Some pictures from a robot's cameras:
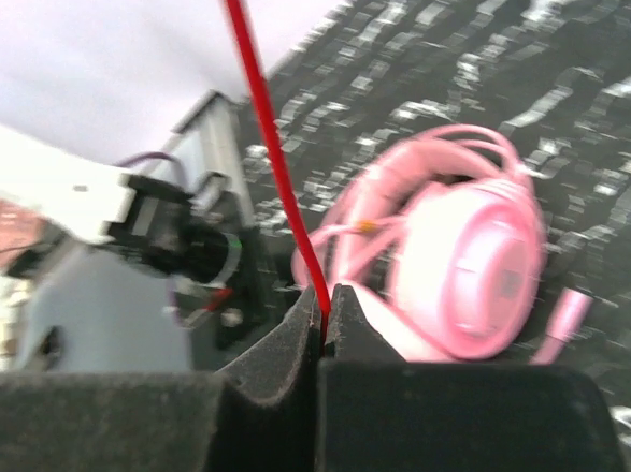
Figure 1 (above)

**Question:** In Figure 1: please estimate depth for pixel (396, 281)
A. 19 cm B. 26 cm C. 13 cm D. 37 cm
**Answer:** B.

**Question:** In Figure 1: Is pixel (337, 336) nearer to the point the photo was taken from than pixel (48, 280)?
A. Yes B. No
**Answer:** A.

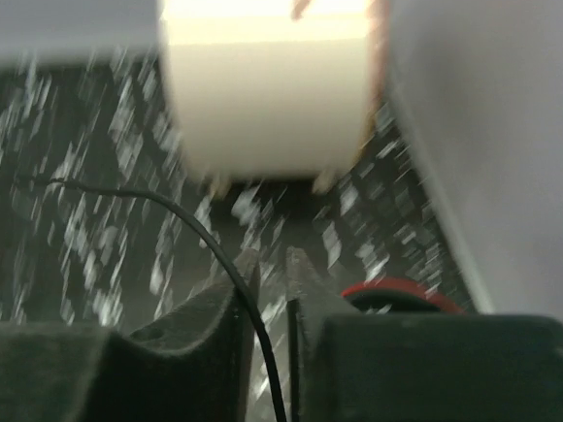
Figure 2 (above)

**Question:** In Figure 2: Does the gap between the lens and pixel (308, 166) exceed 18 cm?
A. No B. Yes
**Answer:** B.

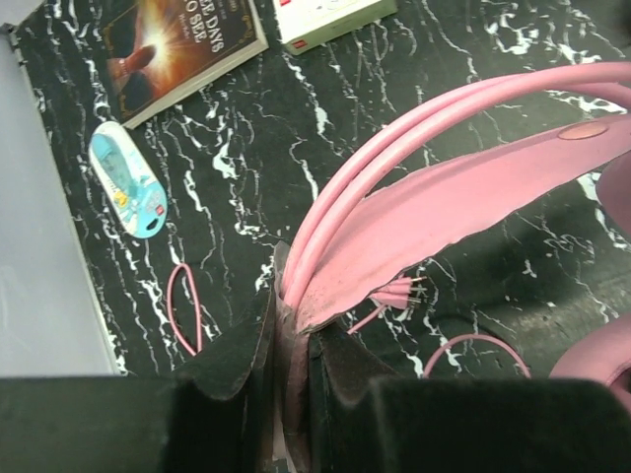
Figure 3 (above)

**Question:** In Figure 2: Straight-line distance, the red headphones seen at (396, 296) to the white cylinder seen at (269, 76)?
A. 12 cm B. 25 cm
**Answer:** B.

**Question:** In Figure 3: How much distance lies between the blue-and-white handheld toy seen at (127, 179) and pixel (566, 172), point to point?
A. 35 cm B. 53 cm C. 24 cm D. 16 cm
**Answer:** B.

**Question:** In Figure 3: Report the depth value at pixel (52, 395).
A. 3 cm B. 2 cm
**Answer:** A.

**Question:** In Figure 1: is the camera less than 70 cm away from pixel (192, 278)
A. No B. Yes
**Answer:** B.

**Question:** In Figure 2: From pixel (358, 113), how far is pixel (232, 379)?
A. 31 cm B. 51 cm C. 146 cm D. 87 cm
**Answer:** A.

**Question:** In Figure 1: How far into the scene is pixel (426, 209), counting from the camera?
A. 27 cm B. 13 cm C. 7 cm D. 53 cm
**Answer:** A.

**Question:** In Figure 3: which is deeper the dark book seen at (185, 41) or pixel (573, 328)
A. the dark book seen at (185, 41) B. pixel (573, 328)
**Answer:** A.

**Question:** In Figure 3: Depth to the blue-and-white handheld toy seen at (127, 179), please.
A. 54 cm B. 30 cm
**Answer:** A.

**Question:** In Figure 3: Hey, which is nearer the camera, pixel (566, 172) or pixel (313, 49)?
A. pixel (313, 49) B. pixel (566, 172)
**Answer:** B.

